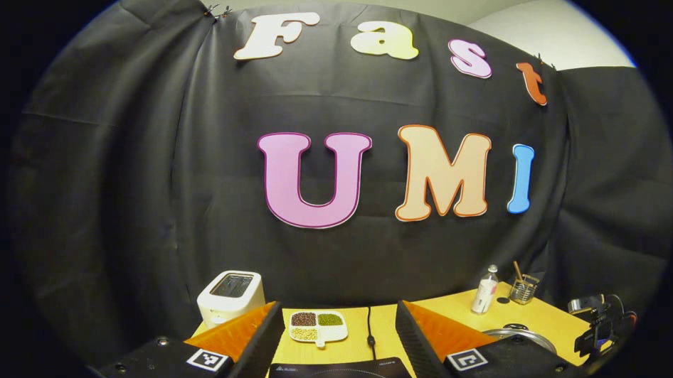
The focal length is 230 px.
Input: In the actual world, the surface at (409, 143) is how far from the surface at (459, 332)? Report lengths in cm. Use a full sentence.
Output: In the real scene, the surface at (409, 143) and the surface at (459, 332) are separated by 57.8cm, point to point.
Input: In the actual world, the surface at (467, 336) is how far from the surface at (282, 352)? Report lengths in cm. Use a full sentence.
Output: In the real scene, the surface at (467, 336) and the surface at (282, 352) are separated by 51.6cm, point to point.
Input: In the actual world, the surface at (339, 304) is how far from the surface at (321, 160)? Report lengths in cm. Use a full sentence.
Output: In the real scene, the surface at (339, 304) and the surface at (321, 160) are separated by 52.0cm, point to point.
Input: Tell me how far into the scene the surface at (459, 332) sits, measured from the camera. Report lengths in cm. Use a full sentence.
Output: From the viewpoint of this photo, the surface at (459, 332) is 8.0cm away.
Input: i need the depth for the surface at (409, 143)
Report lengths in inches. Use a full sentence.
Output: Seen from the camera, the surface at (409, 143) lies at a depth of 23.3in.
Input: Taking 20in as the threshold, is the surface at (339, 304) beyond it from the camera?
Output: yes
